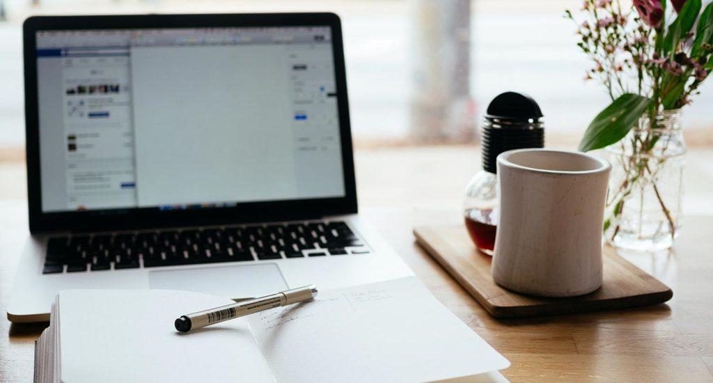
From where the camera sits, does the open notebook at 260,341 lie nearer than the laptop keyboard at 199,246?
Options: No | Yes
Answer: Yes
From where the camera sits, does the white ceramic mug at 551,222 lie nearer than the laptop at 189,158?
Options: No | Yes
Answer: Yes
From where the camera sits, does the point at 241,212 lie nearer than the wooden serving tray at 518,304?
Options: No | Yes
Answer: No
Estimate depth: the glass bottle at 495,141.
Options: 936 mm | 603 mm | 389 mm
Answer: 936 mm
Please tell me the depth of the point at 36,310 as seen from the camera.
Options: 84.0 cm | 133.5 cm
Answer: 84.0 cm
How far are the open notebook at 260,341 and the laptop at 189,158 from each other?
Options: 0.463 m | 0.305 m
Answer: 0.305 m
